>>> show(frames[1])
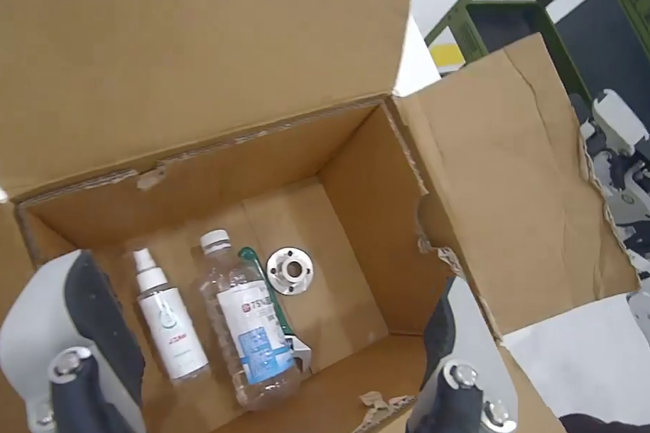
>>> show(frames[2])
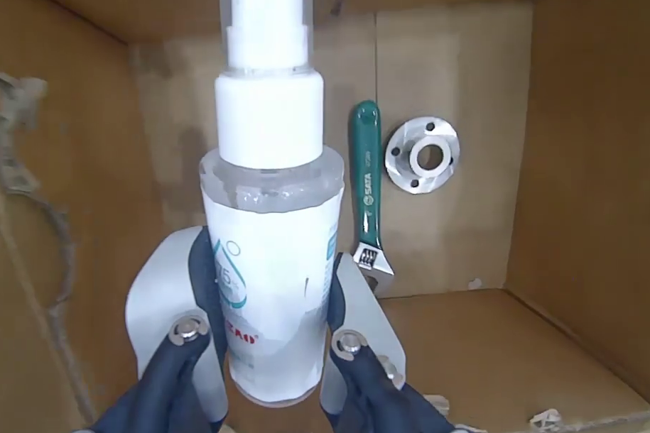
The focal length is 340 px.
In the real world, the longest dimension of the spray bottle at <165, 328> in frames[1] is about 5.5 in.
